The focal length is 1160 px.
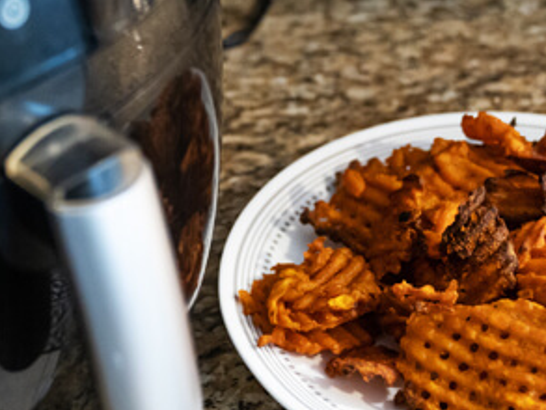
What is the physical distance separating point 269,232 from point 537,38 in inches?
16.1

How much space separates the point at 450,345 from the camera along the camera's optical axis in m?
0.62

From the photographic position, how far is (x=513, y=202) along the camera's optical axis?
0.73 meters

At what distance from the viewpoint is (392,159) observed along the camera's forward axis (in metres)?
0.80

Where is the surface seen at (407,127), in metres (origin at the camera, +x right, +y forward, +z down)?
(0.10, 0.85, -0.06)

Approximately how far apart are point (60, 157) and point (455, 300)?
314 mm

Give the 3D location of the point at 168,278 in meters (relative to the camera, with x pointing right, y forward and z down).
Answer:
(-0.04, 0.43, 0.03)

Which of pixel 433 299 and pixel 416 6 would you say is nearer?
pixel 433 299

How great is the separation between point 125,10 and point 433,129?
1.40 feet

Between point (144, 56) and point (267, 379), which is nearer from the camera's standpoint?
point (144, 56)

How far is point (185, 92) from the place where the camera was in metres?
0.53

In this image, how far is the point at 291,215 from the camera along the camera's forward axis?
78 cm

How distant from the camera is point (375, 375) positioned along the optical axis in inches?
25.4

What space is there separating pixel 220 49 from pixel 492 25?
0.54m

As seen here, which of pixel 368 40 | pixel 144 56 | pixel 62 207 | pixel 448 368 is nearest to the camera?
pixel 62 207

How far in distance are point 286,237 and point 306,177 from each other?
0.06m

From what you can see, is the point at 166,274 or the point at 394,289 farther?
the point at 394,289

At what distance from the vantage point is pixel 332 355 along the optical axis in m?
0.68

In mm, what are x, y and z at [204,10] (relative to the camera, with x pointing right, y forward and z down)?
(-32, 543, -92)

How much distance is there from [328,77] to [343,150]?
19 cm

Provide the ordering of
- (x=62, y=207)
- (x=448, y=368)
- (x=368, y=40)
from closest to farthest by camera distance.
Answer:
(x=62, y=207) < (x=448, y=368) < (x=368, y=40)

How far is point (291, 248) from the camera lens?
2.49 ft

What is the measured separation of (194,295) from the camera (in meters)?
0.62
